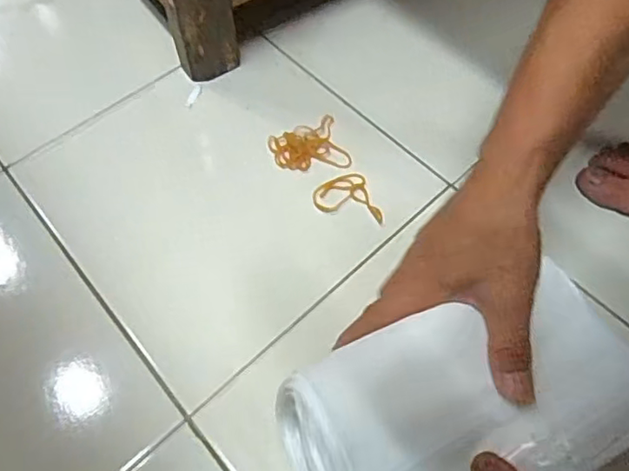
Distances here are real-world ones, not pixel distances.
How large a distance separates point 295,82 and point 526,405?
397 millimetres

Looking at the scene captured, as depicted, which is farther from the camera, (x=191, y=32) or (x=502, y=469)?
(x=191, y=32)

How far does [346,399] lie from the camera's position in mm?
328

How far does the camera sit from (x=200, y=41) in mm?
556

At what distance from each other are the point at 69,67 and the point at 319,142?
0.368 m

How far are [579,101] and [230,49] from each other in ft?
1.229

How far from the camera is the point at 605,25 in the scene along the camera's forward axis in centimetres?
30.4

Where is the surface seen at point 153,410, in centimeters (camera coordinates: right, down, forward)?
(-13.3, 14.0, 50.9)

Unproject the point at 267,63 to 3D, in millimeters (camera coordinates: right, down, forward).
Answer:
(-52, -190, 618)

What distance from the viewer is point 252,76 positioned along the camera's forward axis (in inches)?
24.09

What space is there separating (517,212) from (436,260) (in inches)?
2.15

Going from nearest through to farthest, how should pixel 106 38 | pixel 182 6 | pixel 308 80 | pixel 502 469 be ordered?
pixel 502 469 < pixel 182 6 < pixel 308 80 < pixel 106 38

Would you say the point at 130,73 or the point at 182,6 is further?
the point at 130,73

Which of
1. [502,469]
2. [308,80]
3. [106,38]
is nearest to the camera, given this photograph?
[502,469]

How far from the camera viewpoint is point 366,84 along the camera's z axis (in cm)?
61.0

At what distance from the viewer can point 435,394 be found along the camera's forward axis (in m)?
0.336

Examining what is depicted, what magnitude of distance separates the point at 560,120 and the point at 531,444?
0.174m

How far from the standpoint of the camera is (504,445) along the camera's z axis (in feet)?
1.090

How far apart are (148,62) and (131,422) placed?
0.453m

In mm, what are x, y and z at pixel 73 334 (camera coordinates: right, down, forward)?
(-210, 82, 527)

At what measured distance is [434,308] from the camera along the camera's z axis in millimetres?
357

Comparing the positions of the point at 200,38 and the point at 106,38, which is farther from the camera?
the point at 106,38

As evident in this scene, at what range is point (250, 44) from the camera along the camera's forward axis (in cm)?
62.5
